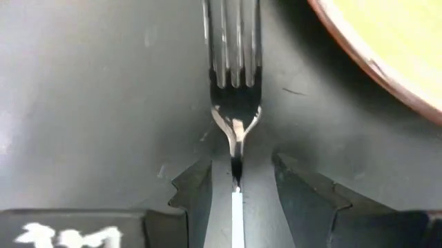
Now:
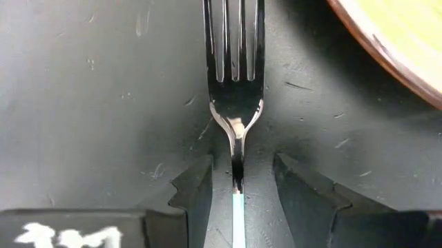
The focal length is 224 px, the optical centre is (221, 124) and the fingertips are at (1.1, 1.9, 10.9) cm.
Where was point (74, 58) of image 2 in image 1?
[89, 64]
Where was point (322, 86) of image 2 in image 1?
[318, 92]
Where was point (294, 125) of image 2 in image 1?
[293, 127]
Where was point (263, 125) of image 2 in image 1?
[262, 128]
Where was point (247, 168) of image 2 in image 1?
[246, 169]
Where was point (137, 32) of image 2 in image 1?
[146, 42]
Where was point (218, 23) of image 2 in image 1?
[219, 33]
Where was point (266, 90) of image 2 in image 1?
[265, 96]
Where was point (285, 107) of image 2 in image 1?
[284, 112]
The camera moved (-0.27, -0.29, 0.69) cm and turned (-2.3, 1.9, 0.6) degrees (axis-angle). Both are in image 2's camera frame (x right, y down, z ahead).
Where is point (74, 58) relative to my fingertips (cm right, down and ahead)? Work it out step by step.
Same point in image 1: (89, 64)
Lens distortion: small
With the camera's turn undone = (89, 64) rotated by (2.3, -1.9, -0.6) degrees = (76, 54)
Disparity in y = 54 - 58 = -4 px, too small to triangulate
Depth ≈ 10.8 cm
Right of the camera = (x - centre x) · depth / focal length = (74 - 221) · 10.8 / 224 = -7.1 cm
Down from the camera = (y - centre y) · depth / focal length = (58 - 124) · 10.8 / 224 = -3.2 cm
From the fingertips = (right, down, depth) - fingertips = (-7.1, -3.2, 10.8) - (1.1, 1.9, 10.9) = (-8.2, -5.1, -0.1) cm
If I closed now, would that point be between the fingertips? no
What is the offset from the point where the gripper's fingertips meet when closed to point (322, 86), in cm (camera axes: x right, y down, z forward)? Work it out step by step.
Same point in image 1: (318, 92)
Lens distortion: small
With the camera's turn undone = (318, 92) rotated by (2.3, -1.9, -0.6) degrees = (310, 82)
Disparity in x = 310 - 322 = -12 px
Pixels from centre = 310 - 221 = 89 px
Depth = (focal length · move right - pixels from centre · move ahead) / disparity = (224 · (-0.27) - 89 · 0.69) / (-12) = (-60.48 - 61.41) / (-12) = -121.89 / (-12) = 10.2 cm
Right of the camera = (x - centre x) · depth / focal length = (322 - 221) · 10.2 / 224 = 4.6 cm
Down from the camera = (y - centre y) · depth / focal length = (86 - 124) · 10.2 / 224 = -1.7 cm
From the fingertips = (right, down, depth) - fingertips = (4.6, -1.7, 10.2) - (1.1, 1.9, 10.9) = (3.5, -3.6, -0.7) cm
If I closed now, would that point be between the fingertips? no
